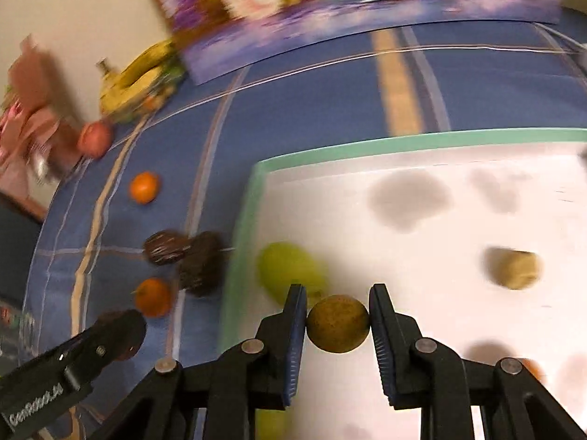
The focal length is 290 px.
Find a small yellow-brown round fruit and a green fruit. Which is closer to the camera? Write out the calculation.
Small yellow-brown round fruit: pixel (338, 324), depth ≈ 10.9 cm
Green fruit: pixel (290, 269), depth ≈ 16.2 cm
Depths: 10.9 < 16.2
Closer: small yellow-brown round fruit
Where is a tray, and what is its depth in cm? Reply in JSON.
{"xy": [429, 141], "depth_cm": 18.9}
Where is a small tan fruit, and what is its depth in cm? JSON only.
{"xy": [516, 269], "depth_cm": 13.7}
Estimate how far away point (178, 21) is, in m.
0.31
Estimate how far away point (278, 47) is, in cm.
35.1
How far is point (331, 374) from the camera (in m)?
0.16
